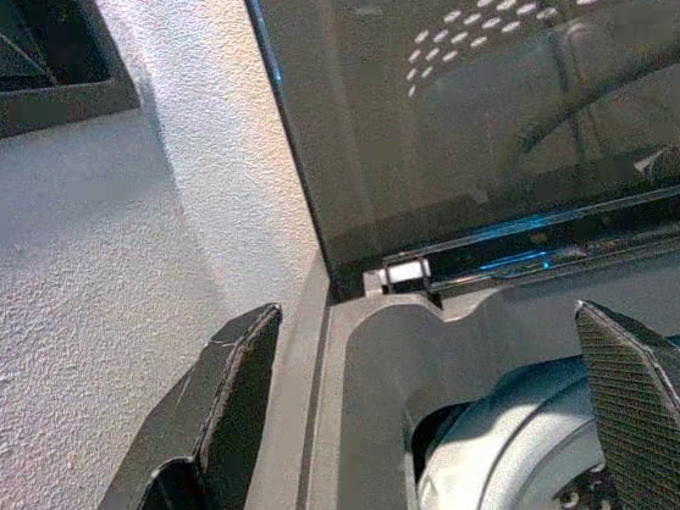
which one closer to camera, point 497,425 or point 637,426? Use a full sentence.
In the comparison between point 497,425 and point 637,426, the closer to the camera is point 637,426.
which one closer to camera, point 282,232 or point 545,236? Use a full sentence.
In the comparison between point 282,232 and point 545,236, the closer to the camera is point 545,236.
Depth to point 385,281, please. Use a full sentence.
The distance between the lens and point 385,281 is 29.1 centimetres.
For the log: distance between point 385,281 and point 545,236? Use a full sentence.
The distance of point 385,281 from point 545,236 is about 9.7 centimetres.
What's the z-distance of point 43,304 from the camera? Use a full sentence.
The depth at point 43,304 is 27.9 centimetres.
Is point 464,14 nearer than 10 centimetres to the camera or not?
Nope
